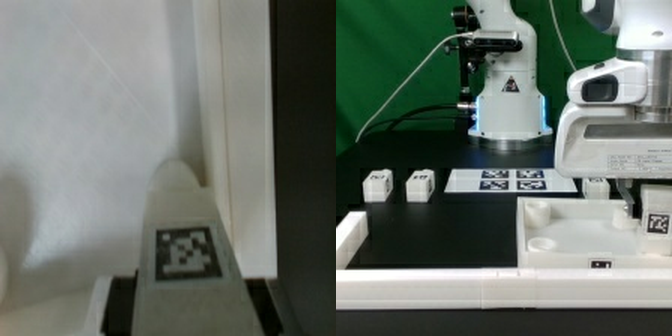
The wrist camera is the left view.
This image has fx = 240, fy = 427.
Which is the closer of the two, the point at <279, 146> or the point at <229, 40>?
the point at <229, 40>
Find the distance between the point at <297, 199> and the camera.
14.0 cm
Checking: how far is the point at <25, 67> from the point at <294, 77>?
14.2 cm
